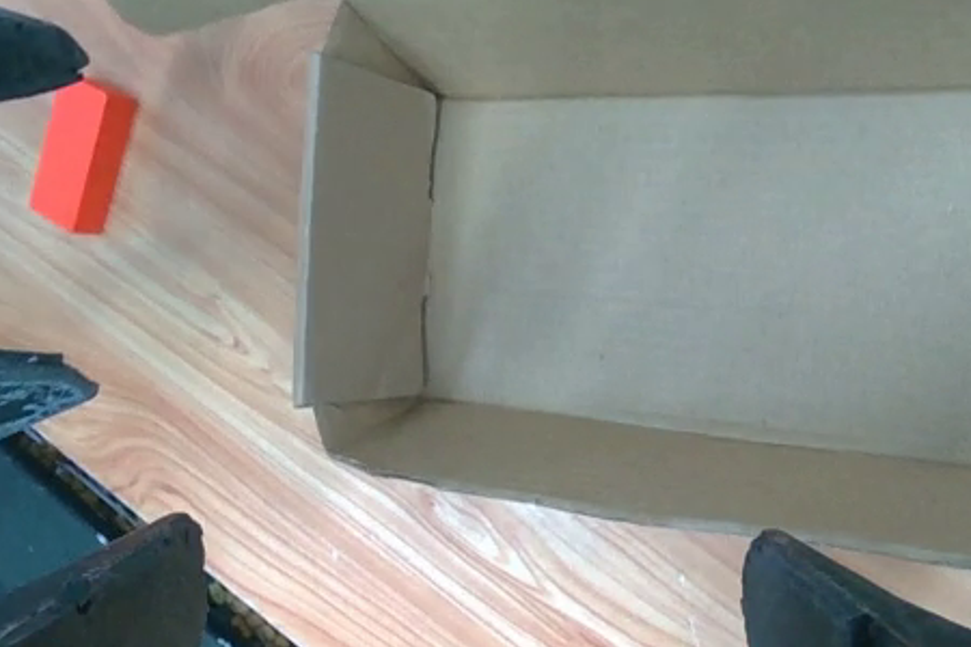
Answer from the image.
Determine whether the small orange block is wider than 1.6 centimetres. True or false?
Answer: True.
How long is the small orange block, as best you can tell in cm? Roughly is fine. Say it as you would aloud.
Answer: Five centimetres.
